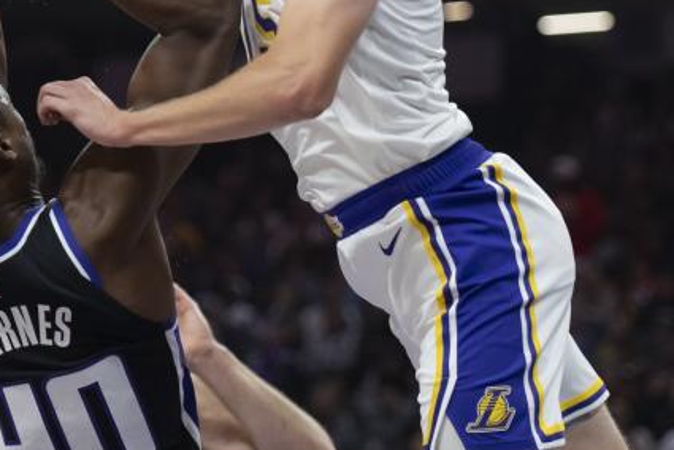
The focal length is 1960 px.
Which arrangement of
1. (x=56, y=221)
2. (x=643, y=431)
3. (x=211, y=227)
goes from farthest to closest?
(x=211, y=227), (x=643, y=431), (x=56, y=221)

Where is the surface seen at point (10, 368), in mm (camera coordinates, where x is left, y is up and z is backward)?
(573, -252, -3432)

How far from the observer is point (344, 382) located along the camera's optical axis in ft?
41.7

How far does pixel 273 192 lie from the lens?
53.1 ft

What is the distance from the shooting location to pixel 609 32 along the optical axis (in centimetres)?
1990

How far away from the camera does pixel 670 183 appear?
14573 mm

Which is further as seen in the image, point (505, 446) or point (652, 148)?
point (652, 148)

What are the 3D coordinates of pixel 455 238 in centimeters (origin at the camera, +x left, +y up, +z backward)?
(-23, -3, -380)

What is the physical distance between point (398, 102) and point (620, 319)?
8.78m

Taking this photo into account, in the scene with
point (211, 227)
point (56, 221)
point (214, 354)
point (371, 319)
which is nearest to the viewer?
point (56, 221)

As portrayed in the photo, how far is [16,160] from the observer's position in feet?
11.0

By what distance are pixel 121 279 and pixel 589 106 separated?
13.2 meters

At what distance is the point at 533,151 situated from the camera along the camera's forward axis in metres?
16.0

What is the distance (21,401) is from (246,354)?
9.97 m

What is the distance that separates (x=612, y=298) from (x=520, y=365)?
360 inches

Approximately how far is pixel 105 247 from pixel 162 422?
361mm

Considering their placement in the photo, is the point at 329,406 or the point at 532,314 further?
the point at 329,406

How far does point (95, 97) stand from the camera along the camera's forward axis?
3354mm

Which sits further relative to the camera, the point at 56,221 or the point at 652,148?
the point at 652,148

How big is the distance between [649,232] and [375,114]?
1028cm

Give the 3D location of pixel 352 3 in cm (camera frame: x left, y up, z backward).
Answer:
(-3, 40, -355)

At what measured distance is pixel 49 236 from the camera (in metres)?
3.36

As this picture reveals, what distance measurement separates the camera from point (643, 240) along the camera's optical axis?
13.8 meters
